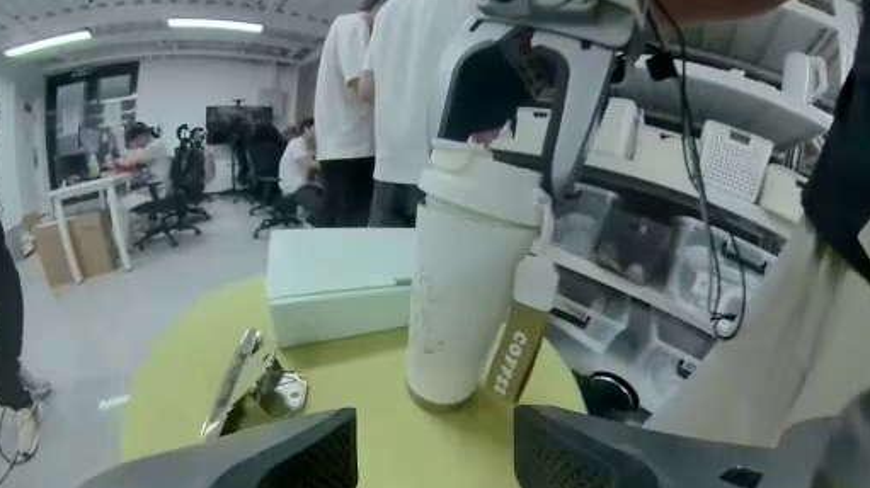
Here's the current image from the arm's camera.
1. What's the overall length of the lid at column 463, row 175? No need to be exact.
Somewhere around 61 millimeters.
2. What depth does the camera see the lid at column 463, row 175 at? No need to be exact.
Its depth is about 127 millimeters.
